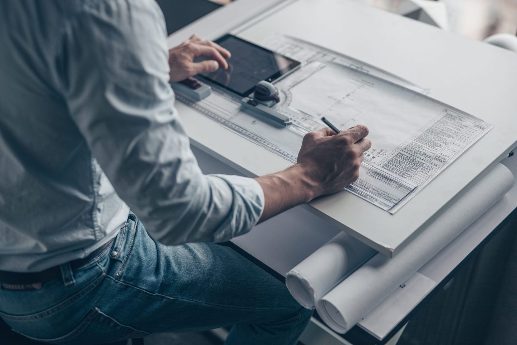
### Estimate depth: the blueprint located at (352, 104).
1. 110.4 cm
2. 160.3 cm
2

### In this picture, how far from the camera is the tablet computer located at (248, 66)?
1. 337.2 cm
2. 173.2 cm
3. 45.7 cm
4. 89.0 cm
2

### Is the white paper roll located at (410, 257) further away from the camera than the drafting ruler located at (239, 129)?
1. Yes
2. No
2

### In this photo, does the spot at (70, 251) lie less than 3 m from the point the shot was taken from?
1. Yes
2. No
1

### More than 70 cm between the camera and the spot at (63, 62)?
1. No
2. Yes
2

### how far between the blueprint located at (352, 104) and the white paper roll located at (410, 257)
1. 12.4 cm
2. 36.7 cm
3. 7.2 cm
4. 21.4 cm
2

